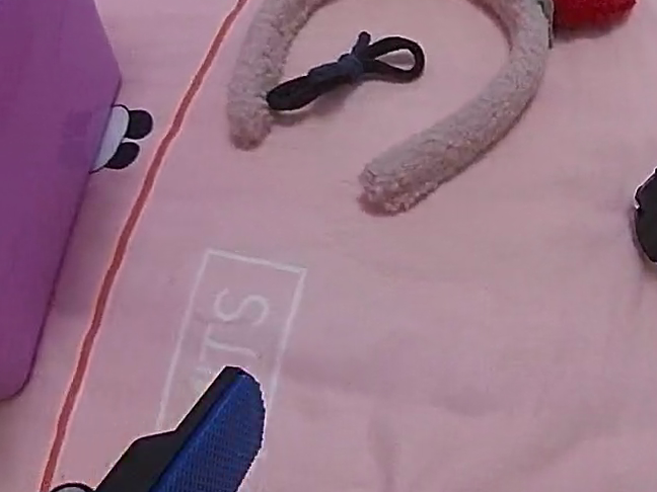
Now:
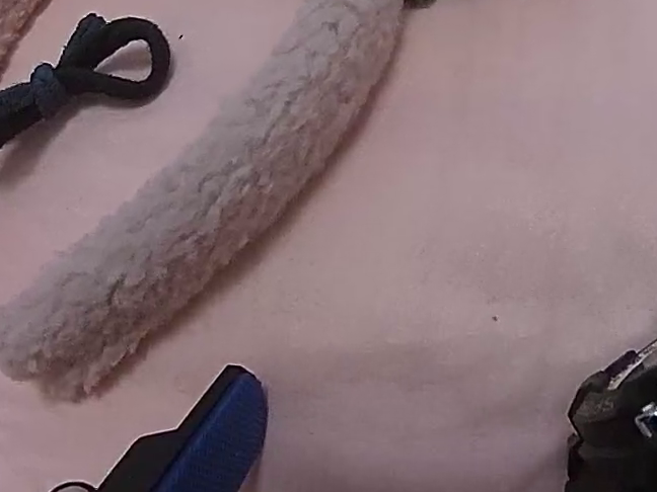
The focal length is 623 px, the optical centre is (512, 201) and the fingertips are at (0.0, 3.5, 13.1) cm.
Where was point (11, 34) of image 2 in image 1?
[291, 35]
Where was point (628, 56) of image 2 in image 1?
[644, 75]
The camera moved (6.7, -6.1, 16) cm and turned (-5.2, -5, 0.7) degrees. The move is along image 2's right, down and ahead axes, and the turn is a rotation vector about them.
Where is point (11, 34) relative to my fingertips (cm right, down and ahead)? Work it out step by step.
Same point in image 1: (291, 35)
Lens distortion: too large to triangulate
Depth by eye ≈ 14.3 cm
Right of the camera ≈ -15.7 cm
Down from the camera ≈ -5.2 cm
From the fingertips = (right, down, depth) − fingertips = (-15.7, -5.2, 14.3) − (0.0, 3.5, 13.1) = (-15.7, -8.7, 1.2) cm
Between the fingers? no
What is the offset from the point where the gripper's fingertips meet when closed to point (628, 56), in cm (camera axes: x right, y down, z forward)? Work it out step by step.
Same point in image 1: (644, 75)
Lens distortion: small
Without the rotation = (644, 75) rotated by (5.2, 5, -0.7) degrees = (704, 9)
Shift in x = 704 − 628 = 76 px
Pixels from centre = 704 − 512 = 192 px
Depth = (focal length × move right − pixels from centre × move ahead) ÷ shift = (623 × 6.7 − 192 × 16) ÷ 76 = (4174.1 − 3072) ÷ 76 = 1102.1 ÷ 76 = 14.5 cm
Right of the camera ≈ 2.8 cm
Down from the camera ≈ -3.5 cm
From the fingertips = (right, down, depth) − fingertips = (2.8, -3.5, 14.5) − (0.0, 3.5, 13.1) = (2.8, -7.0, 1.4) cm
Between the fingers? no
